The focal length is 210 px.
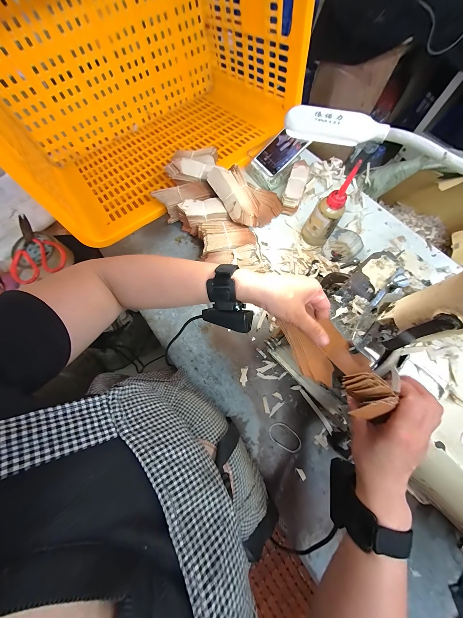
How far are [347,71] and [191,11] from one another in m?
0.94

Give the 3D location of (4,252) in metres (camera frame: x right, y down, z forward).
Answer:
(-0.558, -0.139, 0.528)

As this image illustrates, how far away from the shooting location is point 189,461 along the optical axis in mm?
190

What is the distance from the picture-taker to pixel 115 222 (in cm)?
50.4

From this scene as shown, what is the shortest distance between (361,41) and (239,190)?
1276 millimetres

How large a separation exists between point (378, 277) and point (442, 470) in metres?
0.26

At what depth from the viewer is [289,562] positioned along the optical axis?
0.47 metres

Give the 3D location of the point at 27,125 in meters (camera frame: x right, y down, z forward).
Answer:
(-0.510, -0.457, 0.536)

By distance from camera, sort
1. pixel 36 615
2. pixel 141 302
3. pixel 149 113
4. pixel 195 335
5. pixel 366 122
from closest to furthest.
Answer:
1. pixel 36 615
2. pixel 366 122
3. pixel 141 302
4. pixel 195 335
5. pixel 149 113

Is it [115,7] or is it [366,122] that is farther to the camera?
[115,7]

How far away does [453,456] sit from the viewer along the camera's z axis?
0.866ft

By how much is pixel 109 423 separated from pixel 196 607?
0.422 ft

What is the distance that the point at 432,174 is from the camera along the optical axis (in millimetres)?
925

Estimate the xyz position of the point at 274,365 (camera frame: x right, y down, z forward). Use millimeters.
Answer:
(86, 114, 430)

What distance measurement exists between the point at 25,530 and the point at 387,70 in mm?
1719

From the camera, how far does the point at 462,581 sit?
1.062ft

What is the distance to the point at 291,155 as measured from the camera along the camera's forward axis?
507 mm

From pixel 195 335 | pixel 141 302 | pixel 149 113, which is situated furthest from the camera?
pixel 149 113

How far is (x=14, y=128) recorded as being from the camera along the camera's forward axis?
1.650 feet

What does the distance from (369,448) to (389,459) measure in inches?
0.73

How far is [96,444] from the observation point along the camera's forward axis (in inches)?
6.41

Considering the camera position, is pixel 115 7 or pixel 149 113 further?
pixel 149 113

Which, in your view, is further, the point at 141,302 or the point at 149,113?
the point at 149,113
